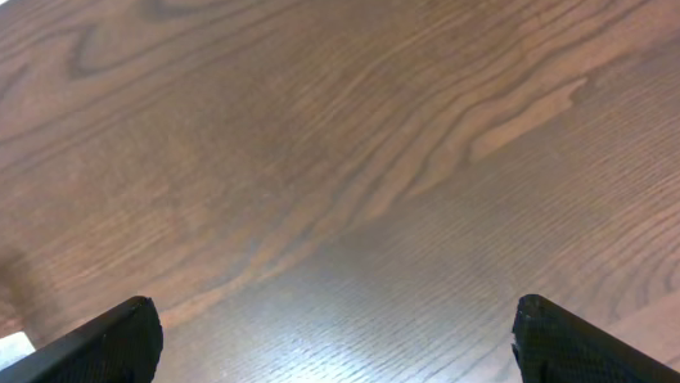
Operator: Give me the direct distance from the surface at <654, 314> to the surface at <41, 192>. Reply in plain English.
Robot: The surface at <654, 314> and the surface at <41, 192> sit about 22.1 inches from each other.
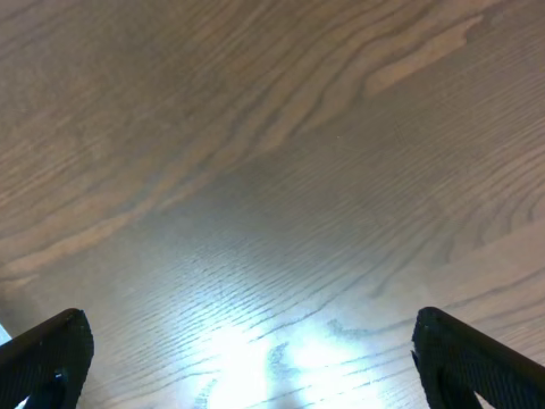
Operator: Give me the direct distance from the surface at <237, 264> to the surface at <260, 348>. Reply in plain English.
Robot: The surface at <237, 264> and the surface at <260, 348> sit about 3.7 inches from each other.
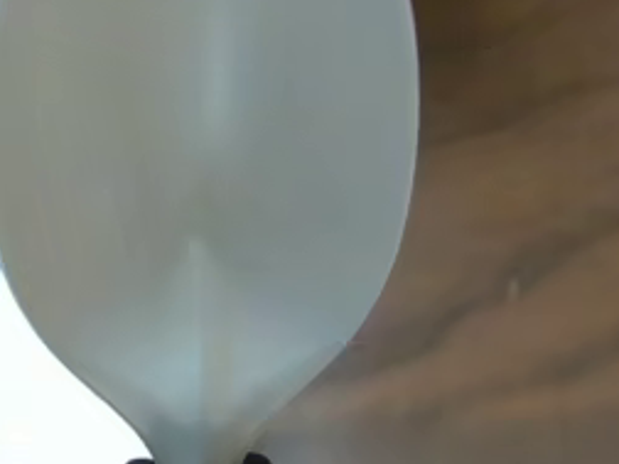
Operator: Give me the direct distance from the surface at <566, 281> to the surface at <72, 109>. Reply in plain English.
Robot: The surface at <566, 281> and the surface at <72, 109> sit about 3.6 inches from each other.
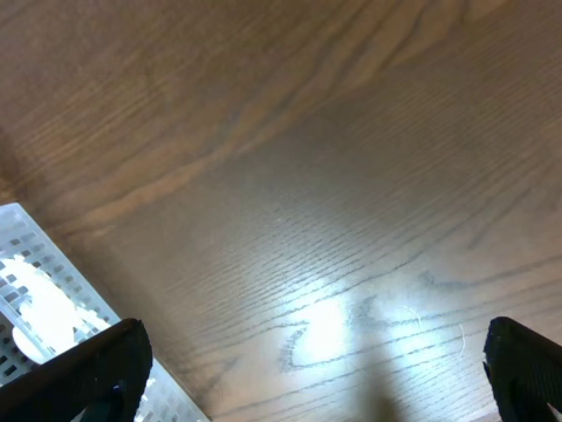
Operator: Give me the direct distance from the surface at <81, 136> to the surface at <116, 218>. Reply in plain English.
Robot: The surface at <81, 136> and the surface at <116, 218> sit about 3.2 inches from each other.
